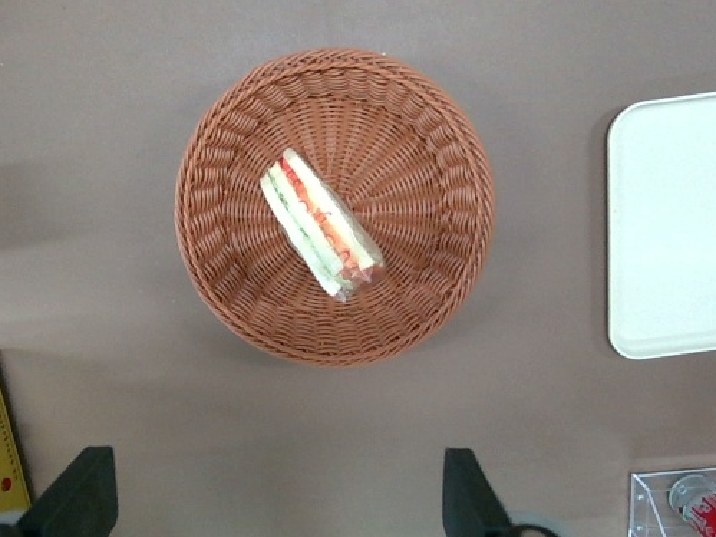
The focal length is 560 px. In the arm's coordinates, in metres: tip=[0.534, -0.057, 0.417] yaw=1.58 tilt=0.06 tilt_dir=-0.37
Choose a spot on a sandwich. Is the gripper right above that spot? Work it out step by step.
Sandwich: at (322, 223)
Going straight down, the gripper lands at: (316, 258)
Offset right in the picture ≈ 0.004 m
Offset up in the picture ≈ 0.027 m
Picture right, in the arm's axes = (cos(yaw), sin(yaw)) = (cos(1.58), sin(1.58)) = (-0.009, 1.000)
Picture up, in the arm's axes = (-sin(yaw), cos(yaw)) = (-1.000, -0.009)
Move = offset right · picture right + offset up · picture up = 0.004 · (-0.009, 1.000) + 0.027 · (-1.000, -0.009) = (-0.027, 0.004) m
Goal = tip + move = (0.534, -0.057) + (-0.027, 0.004) = (0.507, -0.053) m
Length of the move = √((-0.027)² + 0.004²) = 0.027 m
Lined up (within 0.02 m)? 0.027 ≥ 0.02, so no
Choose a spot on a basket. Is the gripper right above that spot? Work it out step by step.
Basket: at (444, 263)
Going straight down, the gripper lands at: (316, 258)
Offset right in the picture ≈ 0.122 m
Offset up in the picture ≈ -0.021 m
Picture right, in the arm's axes = (cos(yaw), sin(yaw)) = (cos(1.58), sin(1.58)) = (-0.009, 1.000)
Picture up, in the arm's axes = (-sin(yaw), cos(yaw)) = (-1.000, -0.009)
Move = offset right · picture right + offset up · picture up = 0.122 · (-0.009, 1.000) + (-0.021) · (-1.000, -0.009) = (0.020, 0.122) m
Goal = tip + move = (0.534, -0.057) + (0.020, 0.122) = (0.554, 0.065) m
Length of the move = √(0.020² + 0.122²) = 0.124 m
Lined up (within 0.02 m)? 0.124 ≥ 0.02, so no
